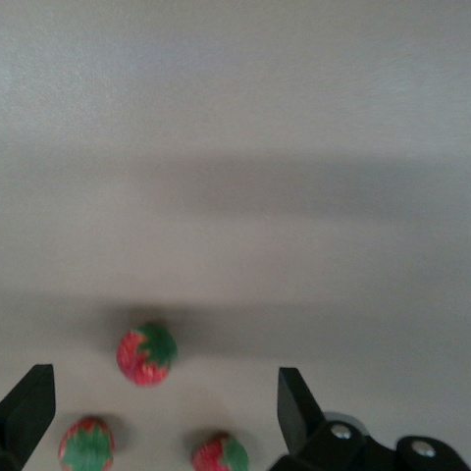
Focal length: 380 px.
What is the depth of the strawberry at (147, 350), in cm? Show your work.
Actual size ≈ 3.2 cm
Endpoints: (132, 380), (160, 326)
Size in the image = √((160 − 132)² + (380 − 326)²) = 61 px
Depth = focal length × actual size ÷ size in the image = 380 × 3.2 ÷ 61 = 19.9 cm
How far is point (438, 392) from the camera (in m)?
0.228
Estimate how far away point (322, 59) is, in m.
0.175
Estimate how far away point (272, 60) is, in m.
0.176
